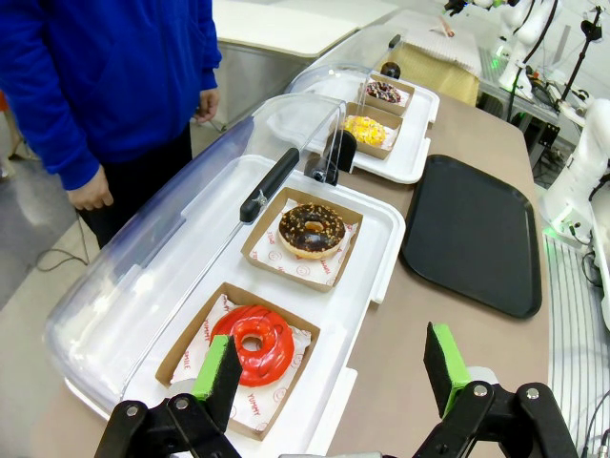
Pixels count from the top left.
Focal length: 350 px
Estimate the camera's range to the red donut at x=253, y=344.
369 mm

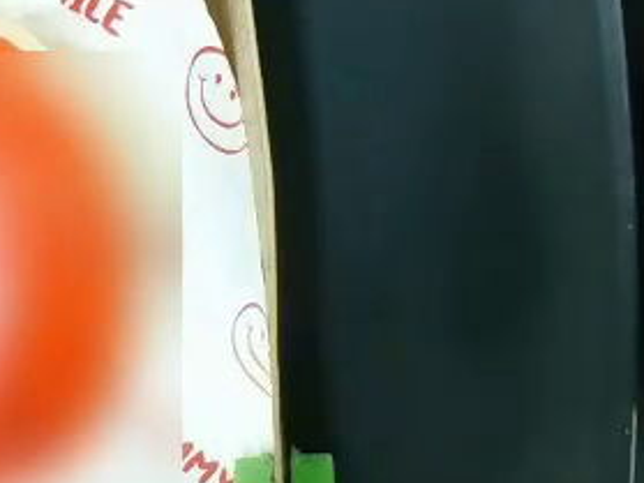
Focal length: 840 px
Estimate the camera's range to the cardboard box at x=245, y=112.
132 mm

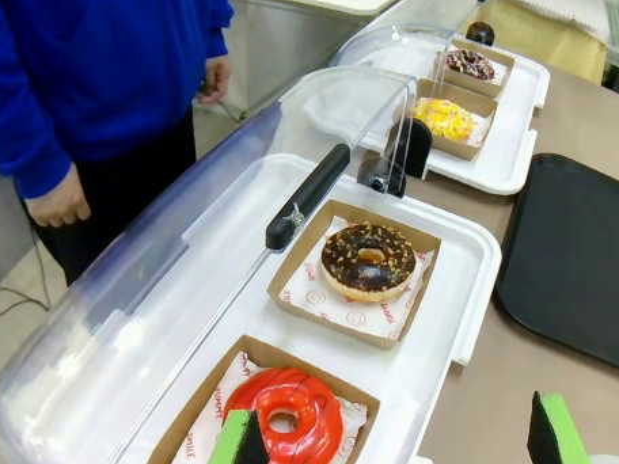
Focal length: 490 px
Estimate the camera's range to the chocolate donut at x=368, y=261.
478 mm

